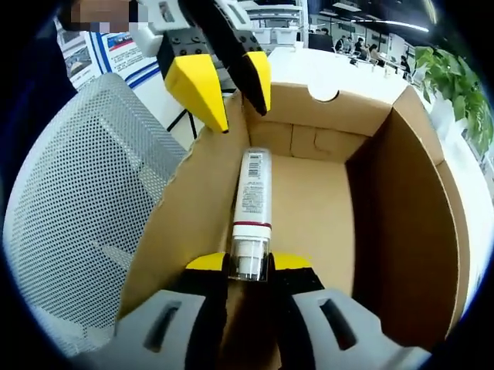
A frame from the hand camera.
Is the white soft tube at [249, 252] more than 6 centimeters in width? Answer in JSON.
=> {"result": false}
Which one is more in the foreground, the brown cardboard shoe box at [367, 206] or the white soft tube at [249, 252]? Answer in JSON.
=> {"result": "white soft tube"}
